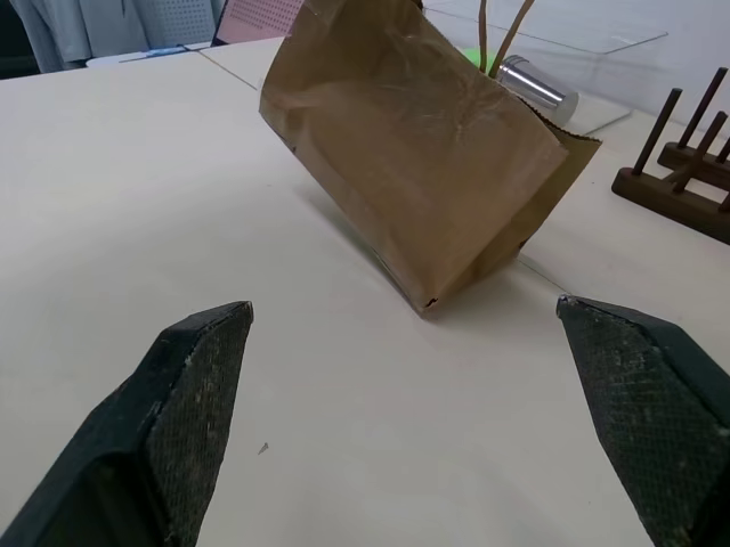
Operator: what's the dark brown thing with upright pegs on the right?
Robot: it looks like a small wooden rack with pegs.
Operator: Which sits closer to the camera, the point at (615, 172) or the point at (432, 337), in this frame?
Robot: Looks like the point at (432, 337).
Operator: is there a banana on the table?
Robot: no, there isn't one
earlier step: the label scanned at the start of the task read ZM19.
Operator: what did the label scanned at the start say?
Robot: the label read ZM19.
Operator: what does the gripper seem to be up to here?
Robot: it looks like it's reaching toward the thing lying on the table in front of it, maybe to pick it up or put something in it.
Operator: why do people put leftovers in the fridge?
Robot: the cold slows down bacteria, so the food stays good for longer.
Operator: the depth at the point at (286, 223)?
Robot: Its depth is about 35.1 cm.
